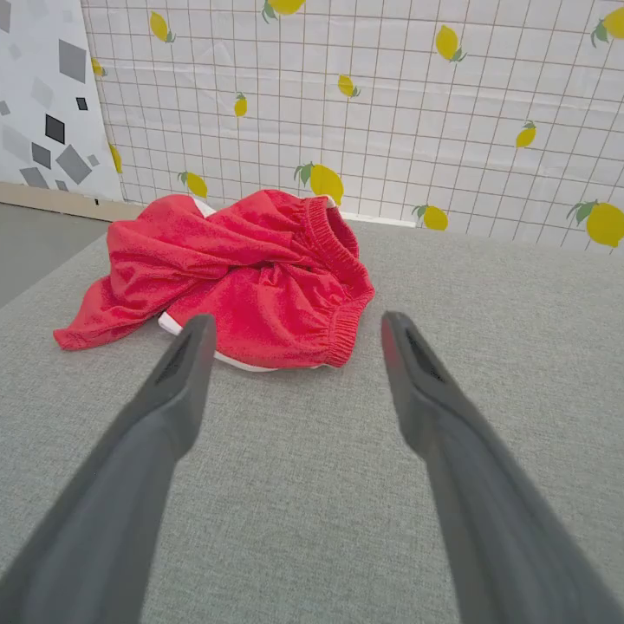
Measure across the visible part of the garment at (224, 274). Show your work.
True size: about 18.9 cm
Endpoints: (111, 264), (373, 288)
Size in pixels = sqrt((373 - 111)^2 + (288 - 264)^2) = 263 px
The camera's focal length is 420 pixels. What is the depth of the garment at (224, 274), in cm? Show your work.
Distance from the camera = focal length * true size / size in pixels = 420 * 18.9 / 263 = 30.2 cm
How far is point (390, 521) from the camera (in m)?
0.200
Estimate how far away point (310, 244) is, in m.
0.319
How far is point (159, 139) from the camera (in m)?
1.021
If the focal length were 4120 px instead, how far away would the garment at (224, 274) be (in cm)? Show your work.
Distance from the camera = focal length * true size / size in pixels = 4120 * 18.9 / 263 = 296.1 cm
